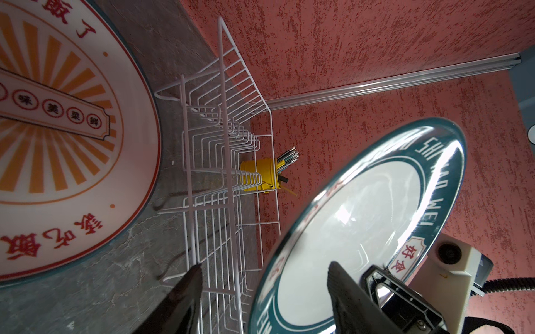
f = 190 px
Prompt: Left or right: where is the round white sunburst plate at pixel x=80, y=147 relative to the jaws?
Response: left

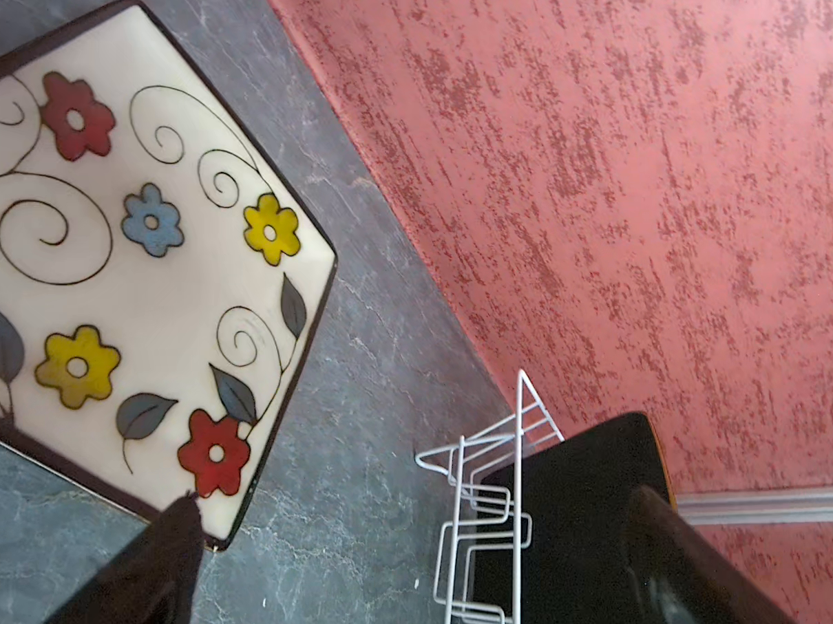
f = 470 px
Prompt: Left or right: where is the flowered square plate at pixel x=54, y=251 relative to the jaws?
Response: left

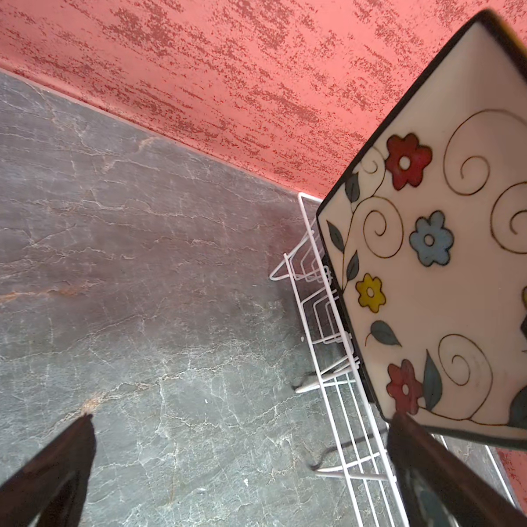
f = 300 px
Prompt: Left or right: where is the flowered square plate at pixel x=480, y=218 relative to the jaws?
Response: right

